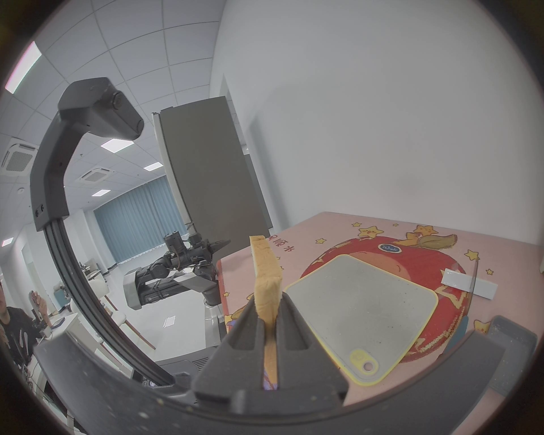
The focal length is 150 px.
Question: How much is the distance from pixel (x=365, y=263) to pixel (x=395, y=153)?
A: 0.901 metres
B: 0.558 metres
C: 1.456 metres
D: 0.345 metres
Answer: D: 0.345 metres

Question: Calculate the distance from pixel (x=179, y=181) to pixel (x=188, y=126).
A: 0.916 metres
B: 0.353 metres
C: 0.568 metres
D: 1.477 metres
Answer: B: 0.353 metres

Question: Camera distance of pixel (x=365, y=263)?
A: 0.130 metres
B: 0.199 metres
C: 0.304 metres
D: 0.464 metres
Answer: C: 0.304 metres

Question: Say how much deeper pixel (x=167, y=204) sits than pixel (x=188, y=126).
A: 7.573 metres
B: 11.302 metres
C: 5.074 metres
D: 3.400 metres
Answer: D: 3.400 metres

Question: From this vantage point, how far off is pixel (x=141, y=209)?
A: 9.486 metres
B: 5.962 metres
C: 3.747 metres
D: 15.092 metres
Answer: C: 3.747 metres

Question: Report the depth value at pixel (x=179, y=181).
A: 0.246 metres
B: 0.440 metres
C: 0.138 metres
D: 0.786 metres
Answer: D: 0.786 metres

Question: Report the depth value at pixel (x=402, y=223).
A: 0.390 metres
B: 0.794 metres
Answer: A: 0.390 metres

